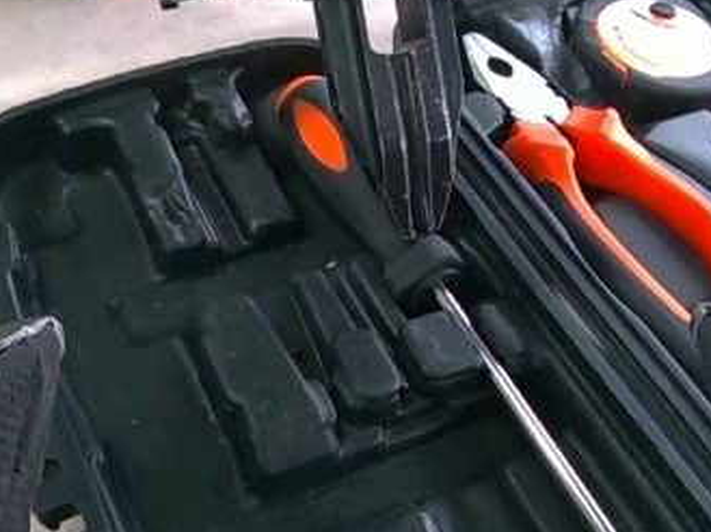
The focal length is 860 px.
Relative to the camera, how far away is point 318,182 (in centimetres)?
25.5

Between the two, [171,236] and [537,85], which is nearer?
[171,236]

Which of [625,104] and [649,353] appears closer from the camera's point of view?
[649,353]

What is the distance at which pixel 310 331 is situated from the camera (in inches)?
8.98

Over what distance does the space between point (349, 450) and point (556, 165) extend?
10.8 cm

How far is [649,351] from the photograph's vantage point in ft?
0.72

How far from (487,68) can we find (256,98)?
7.9 centimetres

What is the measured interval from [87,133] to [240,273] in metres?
0.07

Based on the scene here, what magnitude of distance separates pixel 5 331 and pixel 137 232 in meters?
0.17

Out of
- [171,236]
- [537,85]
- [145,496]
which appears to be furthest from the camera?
[537,85]

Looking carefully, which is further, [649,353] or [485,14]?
[485,14]

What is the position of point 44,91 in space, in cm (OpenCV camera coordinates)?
(-11.1, -6.2, 29.5)

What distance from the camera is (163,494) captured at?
202 mm

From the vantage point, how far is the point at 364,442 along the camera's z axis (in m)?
0.21

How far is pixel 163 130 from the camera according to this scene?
265mm

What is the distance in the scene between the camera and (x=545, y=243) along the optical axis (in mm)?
237

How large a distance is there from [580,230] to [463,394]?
6.0cm

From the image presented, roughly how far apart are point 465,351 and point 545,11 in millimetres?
146

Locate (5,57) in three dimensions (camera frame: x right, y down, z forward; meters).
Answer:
(-0.130, -0.078, 0.304)

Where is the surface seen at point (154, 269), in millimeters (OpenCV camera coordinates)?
(-59, 1, 244)

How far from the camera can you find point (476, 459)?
8.39 inches

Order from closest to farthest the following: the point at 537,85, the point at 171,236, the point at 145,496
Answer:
1. the point at 145,496
2. the point at 171,236
3. the point at 537,85

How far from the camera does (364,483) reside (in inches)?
8.22
